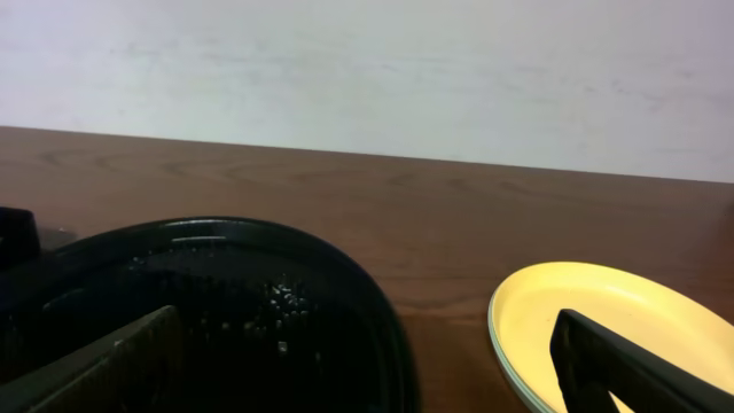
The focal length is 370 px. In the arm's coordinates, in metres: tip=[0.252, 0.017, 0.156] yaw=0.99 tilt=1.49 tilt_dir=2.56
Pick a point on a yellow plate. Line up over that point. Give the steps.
Yellow plate: at (654, 316)
Going straight down, the gripper lands: below the picture
Gap right in the picture ~ 0.253 m
Gap up in the picture ~ 0.167 m
Picture right, in the arm's axes = (cos(yaw), sin(yaw)) = (cos(0.99), sin(0.99)) = (0.549, 0.836)
Picture up, in the arm's axes = (-sin(yaw), cos(yaw)) = (-0.836, 0.549)
Move = gap right * picture right + gap up * picture up = 0.253 * (0.549, 0.836) + 0.167 * (-0.836, 0.549) = (-0.001, 0.303) m
Target = tip + move = (0.252, 0.017) + (-0.001, 0.303) = (0.251, 0.320) m
Distance to move = sqrt((-0.001)**2 + 0.303**2) = 0.303 m
Lined up already (within 0.02 m)? 0.303 >= 0.02, so no
